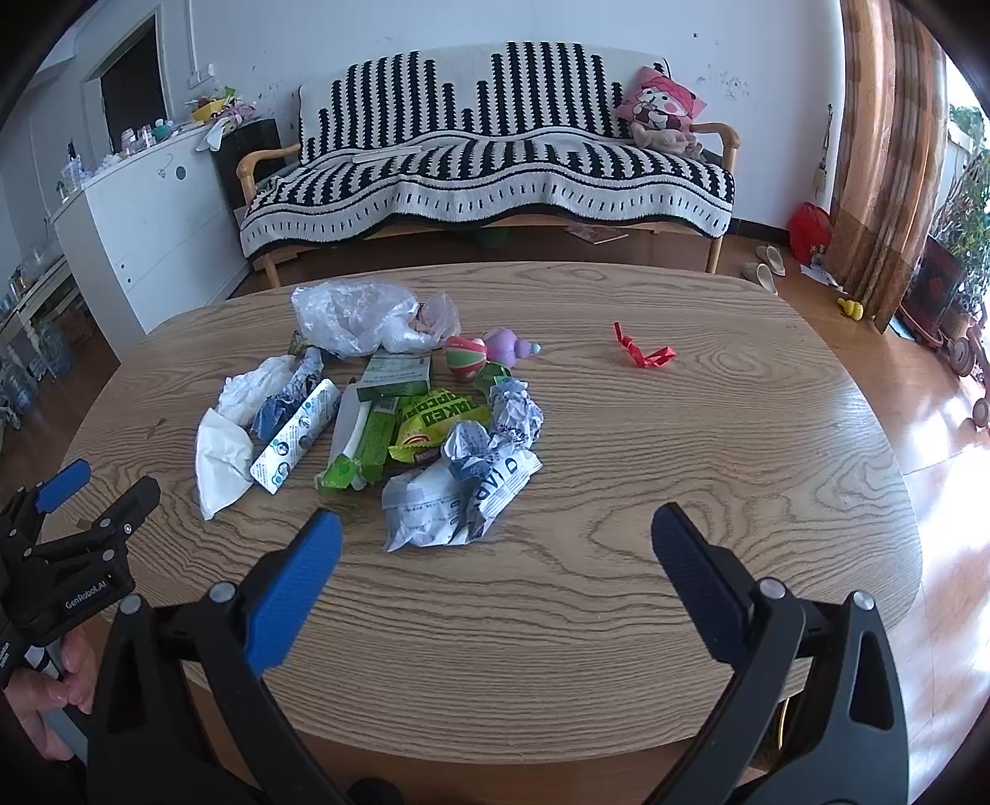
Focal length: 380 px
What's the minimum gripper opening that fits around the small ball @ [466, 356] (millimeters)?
36 millimeters
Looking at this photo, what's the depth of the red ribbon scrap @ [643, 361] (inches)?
13.5 inches
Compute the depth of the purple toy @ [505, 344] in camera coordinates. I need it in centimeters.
31.7 centimeters
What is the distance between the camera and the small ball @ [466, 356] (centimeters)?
31.1 centimeters
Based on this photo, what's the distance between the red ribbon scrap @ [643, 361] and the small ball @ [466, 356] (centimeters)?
16.9 centimeters
